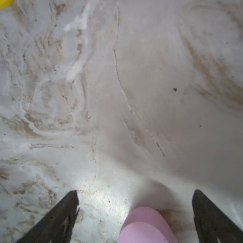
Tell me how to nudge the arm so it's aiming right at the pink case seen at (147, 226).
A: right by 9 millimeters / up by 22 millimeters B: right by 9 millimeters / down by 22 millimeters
B
